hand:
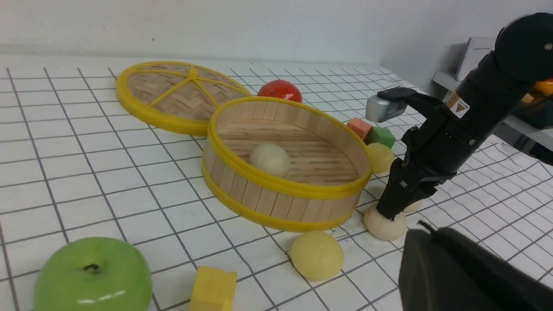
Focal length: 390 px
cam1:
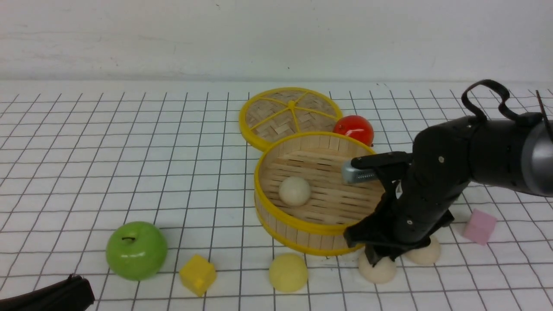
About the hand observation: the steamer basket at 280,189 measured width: 19.7 centimetres
